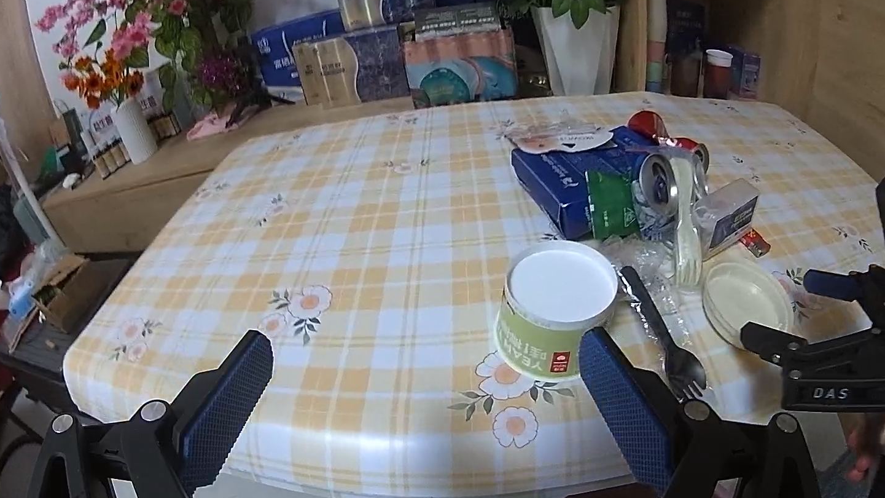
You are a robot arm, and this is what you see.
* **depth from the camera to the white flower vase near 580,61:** 0.60 m.
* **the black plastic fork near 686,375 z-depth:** 0.18 m.
